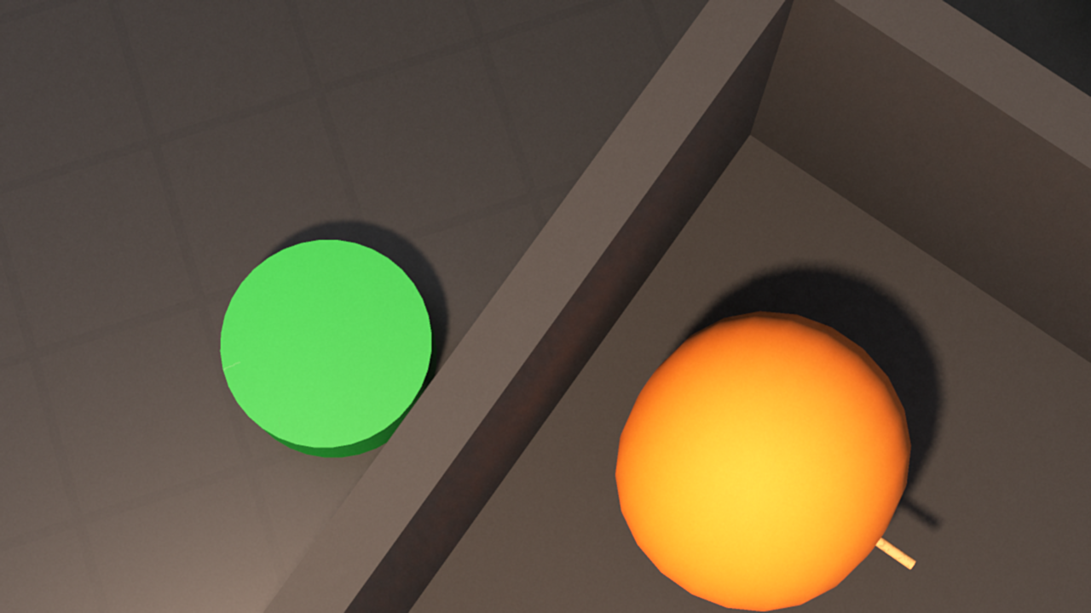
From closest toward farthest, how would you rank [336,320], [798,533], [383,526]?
[383,526]
[798,533]
[336,320]

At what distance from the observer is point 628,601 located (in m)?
0.508

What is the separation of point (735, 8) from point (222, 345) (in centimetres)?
16.5

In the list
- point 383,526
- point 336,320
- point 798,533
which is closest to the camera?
point 383,526

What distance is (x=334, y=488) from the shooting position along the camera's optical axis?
1.697ft

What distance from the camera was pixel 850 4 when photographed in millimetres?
415

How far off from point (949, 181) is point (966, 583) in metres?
0.109

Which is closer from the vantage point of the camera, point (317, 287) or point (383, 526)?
point (383, 526)

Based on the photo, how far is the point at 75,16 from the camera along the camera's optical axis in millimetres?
543

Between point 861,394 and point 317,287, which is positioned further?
point 317,287

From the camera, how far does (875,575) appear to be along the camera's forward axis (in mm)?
508

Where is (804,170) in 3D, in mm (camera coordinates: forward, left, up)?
(529, -68, 36)

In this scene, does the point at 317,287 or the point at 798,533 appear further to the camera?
the point at 317,287

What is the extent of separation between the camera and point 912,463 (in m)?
0.514

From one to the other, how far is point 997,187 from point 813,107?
0.173ft

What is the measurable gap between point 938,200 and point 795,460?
0.082m

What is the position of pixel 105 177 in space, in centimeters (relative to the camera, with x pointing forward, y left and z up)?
(53.4, 11.8, 3.4)

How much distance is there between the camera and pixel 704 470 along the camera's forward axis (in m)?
0.447

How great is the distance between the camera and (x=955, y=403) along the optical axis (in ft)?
1.696

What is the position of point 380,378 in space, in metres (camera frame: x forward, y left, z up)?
(0.501, 0.041, -0.018)

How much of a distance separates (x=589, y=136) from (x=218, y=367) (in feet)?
0.380

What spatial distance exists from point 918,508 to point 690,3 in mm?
148

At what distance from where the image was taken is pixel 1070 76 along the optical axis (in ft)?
1.761
